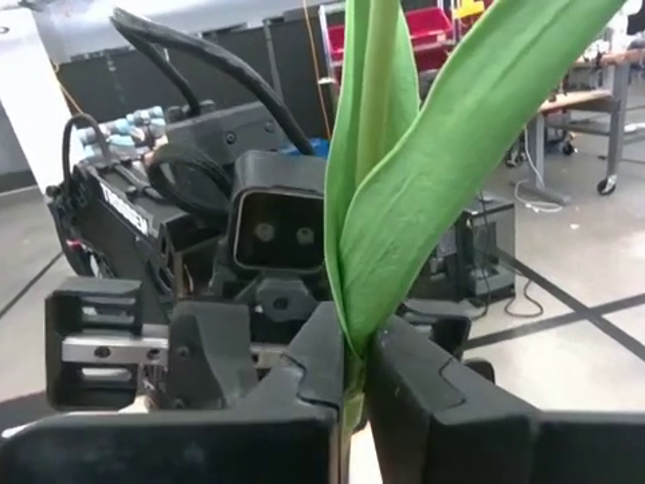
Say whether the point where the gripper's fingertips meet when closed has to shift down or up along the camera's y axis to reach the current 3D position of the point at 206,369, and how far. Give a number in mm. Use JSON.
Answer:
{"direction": "down", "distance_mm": 25}

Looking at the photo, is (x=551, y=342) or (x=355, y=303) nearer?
(x=355, y=303)

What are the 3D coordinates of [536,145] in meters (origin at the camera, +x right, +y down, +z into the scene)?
(1.655, -0.743, 3.369)

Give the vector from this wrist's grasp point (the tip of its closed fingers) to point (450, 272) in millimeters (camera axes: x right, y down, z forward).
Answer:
(653, 137, 2142)

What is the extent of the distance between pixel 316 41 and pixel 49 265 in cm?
324.3

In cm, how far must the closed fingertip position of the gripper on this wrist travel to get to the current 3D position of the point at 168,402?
9.7

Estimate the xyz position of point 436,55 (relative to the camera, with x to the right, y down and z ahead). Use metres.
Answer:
(1.054, -1.732, 4.044)

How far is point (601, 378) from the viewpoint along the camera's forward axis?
169.5 cm

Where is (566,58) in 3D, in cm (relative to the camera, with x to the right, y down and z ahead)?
(4.0, -3.0, 7.1)

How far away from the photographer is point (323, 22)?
13.439 feet

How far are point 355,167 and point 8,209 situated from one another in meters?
6.266

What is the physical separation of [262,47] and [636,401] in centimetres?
403.3

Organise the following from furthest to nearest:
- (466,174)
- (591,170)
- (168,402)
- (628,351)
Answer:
(591,170) > (628,351) > (168,402) > (466,174)

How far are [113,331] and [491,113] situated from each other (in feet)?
0.554

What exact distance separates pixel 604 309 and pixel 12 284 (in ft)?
13.684

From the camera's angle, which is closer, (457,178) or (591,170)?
(457,178)

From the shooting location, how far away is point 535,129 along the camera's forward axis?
3.305 meters

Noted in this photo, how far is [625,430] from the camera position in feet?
0.115

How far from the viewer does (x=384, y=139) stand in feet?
0.291

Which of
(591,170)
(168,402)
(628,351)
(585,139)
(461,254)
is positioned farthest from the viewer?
(585,139)

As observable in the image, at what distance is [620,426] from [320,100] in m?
4.619

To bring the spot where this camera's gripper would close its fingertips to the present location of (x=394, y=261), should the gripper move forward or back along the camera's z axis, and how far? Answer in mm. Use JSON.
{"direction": "back", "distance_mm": 24}

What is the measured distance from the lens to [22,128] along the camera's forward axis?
4.194m

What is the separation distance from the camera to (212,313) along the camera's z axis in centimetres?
16.0

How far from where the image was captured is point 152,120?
2.961 meters

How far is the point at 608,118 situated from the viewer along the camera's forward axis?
129.41 inches

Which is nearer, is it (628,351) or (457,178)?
(457,178)
